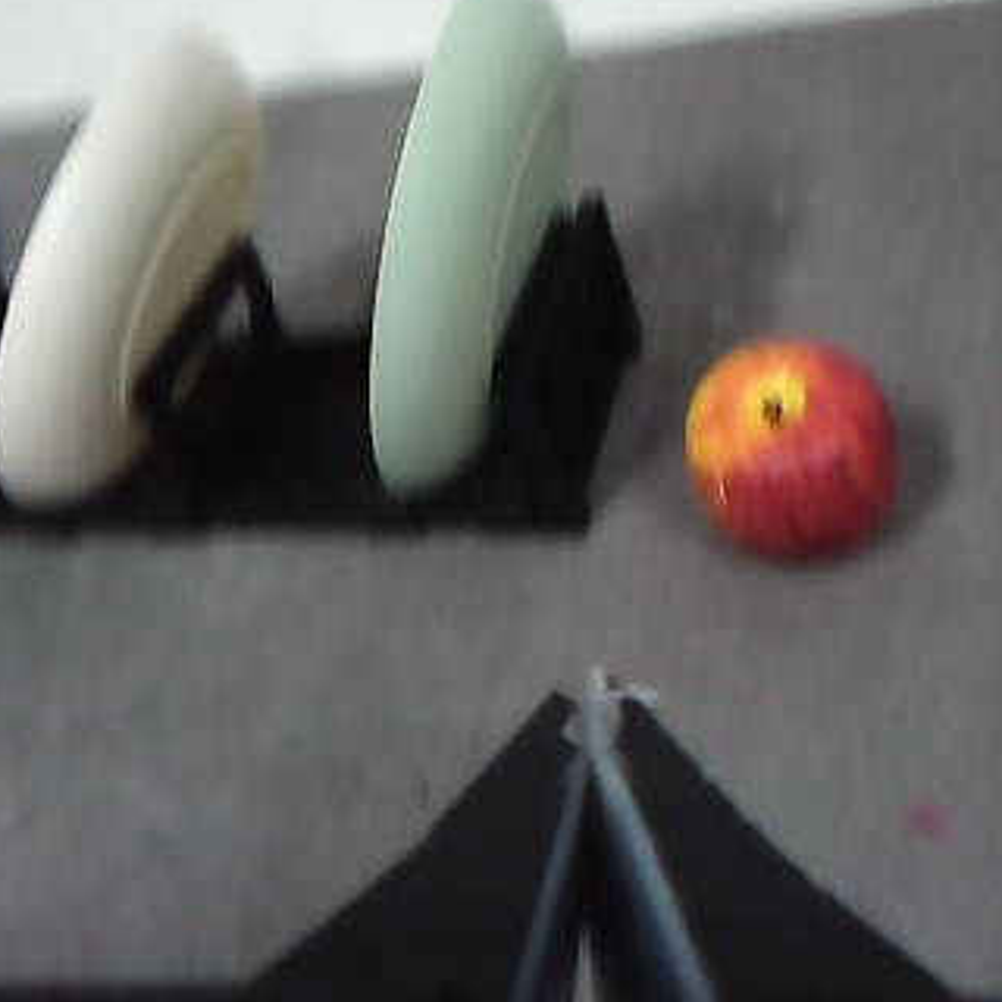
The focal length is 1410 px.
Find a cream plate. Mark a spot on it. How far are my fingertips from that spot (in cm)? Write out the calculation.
Where the fingertips would meet: at (606, 721), depth ~ 13.4 cm
Cream plate: at (123, 264), depth ~ 48.2 cm
Forward = object depth - fingertip depth = 48.2 - 13.4 = 34.8 cm
Right of the fingertips ~ -16.5 cm
Down from the fingertips ~ -8.9 cm
Straight-line distance = sqrt(forward**2 + right**2 + down**2) = sqrt(34.8**2 + (-16.5)**2 + (-8.9)**2) = 39.5 cm
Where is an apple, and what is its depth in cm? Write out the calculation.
Position in the image: (787, 443)
Opposite edges: (792, 339), (792, 558)
Apparent span = 558 - 339 = 219 px
Physical span ~ 7.4 cm
Depth = focal length * physical span / apparent span = 1410 * 7.4 / 219 = 47.6 cm
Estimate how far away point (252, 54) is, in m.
0.878
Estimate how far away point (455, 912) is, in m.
0.088
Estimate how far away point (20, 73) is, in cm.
92.2
